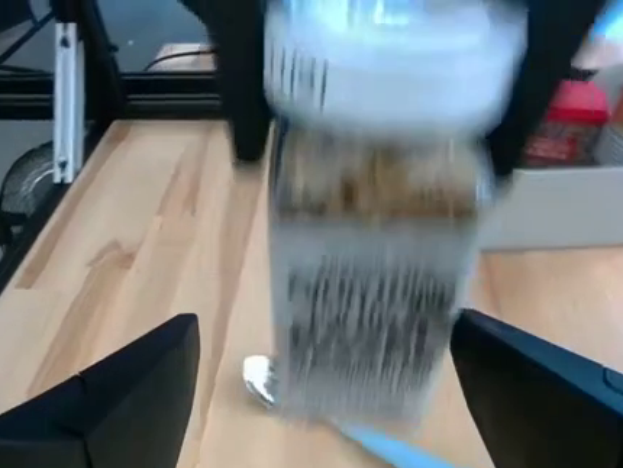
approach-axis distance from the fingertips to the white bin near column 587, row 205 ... 21.1 cm
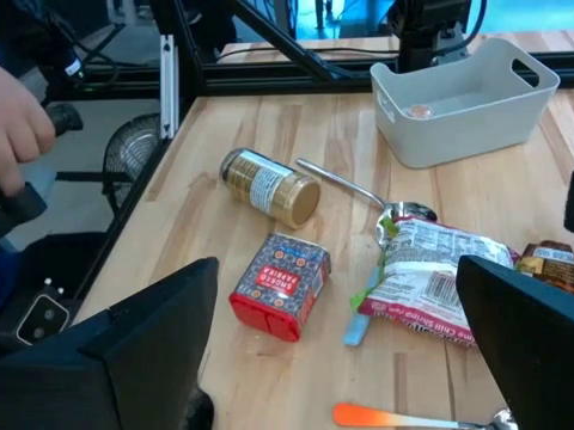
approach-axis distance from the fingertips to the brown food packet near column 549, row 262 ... 21.0 cm
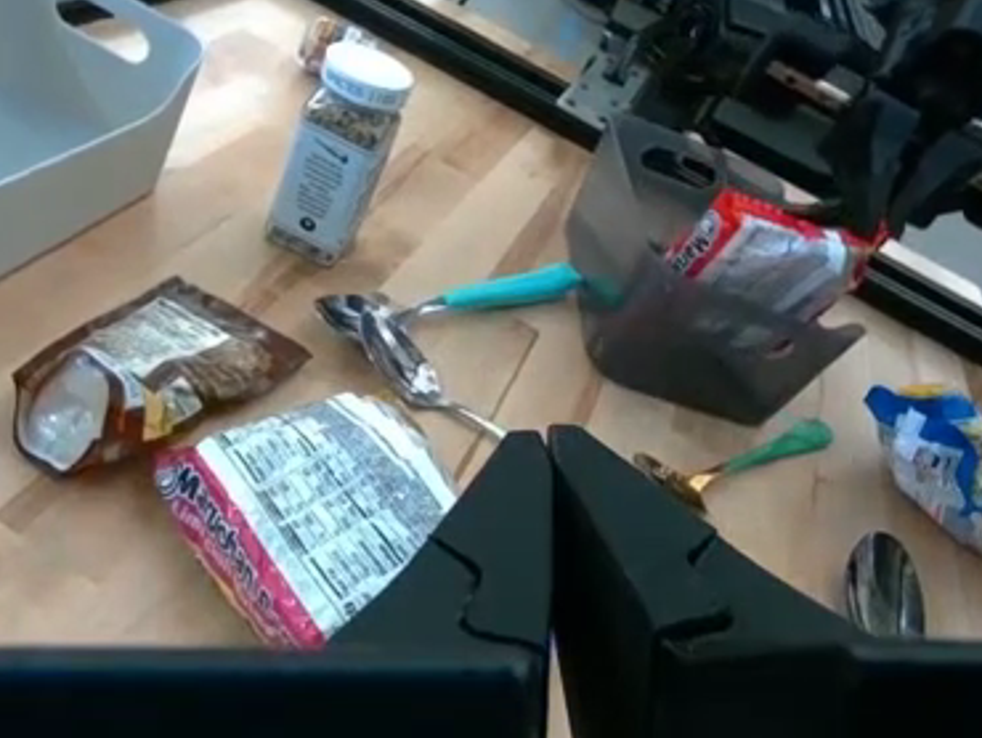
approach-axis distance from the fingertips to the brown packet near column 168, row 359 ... 22.6 cm
